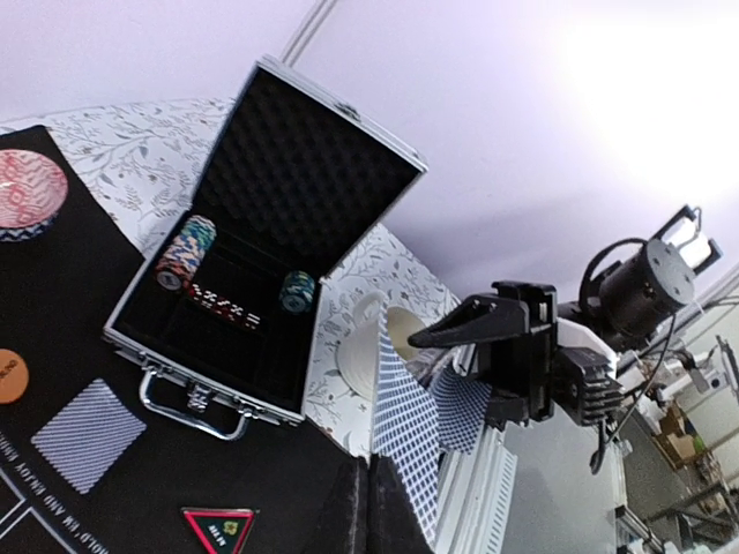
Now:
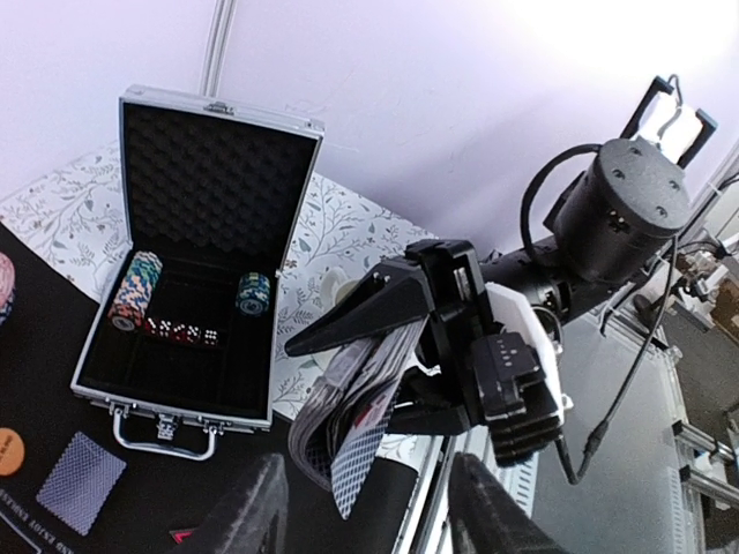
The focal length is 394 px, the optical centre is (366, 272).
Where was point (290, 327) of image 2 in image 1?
[321, 333]
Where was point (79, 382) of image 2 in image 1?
[114, 326]
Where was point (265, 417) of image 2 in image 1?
[298, 411]
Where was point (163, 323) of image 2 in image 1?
[208, 293]
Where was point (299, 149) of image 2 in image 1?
[398, 174]
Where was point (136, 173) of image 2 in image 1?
[230, 139]
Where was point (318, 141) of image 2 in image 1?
[420, 173]
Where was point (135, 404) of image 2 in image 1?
[172, 366]
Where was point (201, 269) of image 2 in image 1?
[253, 253]
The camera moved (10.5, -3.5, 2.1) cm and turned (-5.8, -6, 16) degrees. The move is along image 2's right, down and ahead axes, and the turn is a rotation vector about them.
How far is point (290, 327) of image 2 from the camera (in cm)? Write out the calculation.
In image 1: (321, 333)
Lens distortion: small
Corrected for the turn = (321, 333) rotated by (5.8, 6, -16) degrees = (375, 297)
Shift in x = 375 - 290 = 85 px
Pixels from centre = 375 - 366 = 9 px
Depth = (focal length * move right - pixels from centre * move ahead) / shift = (394 * 10.5 - 9 * 2.1) / 85 = (4137 - 18.9) / 85 = 4118.1 / 85 = 48.4 cm
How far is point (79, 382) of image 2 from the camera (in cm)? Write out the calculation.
In image 1: (114, 326)
Lens distortion: too large to triangulate
Depth by eye ≈ 29.7 cm
